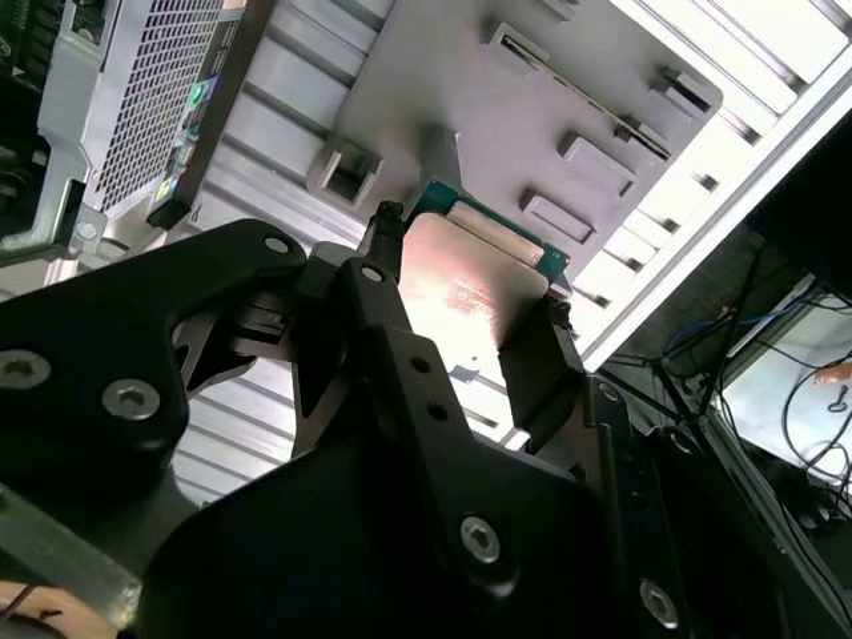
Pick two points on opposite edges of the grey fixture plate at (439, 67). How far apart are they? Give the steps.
Physical size ~ 21.7 cm
Opposite edges: (372, 52), (646, 193)
Size in the image = sqrt((646 - 372)**2 + (193 - 52)**2) = 308 px
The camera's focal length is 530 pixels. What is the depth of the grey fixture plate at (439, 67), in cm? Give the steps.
Distance = focal length * physical size / size in the image = 530 * 21.7 / 308 = 37.3 cm
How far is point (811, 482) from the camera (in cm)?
164.2
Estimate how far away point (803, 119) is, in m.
0.365
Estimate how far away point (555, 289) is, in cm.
14.7
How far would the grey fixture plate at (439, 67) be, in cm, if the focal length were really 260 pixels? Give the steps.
Distance = focal length * physical size / size in the image = 260 * 21.7 / 308 = 18.3 cm
